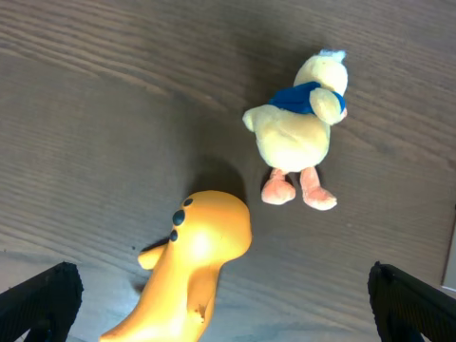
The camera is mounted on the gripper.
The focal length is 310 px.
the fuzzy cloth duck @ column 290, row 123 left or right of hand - right
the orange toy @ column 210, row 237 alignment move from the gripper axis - 9 millimeters to the left; 80 millimeters down
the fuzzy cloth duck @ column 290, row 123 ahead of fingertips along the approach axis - 176 millimeters
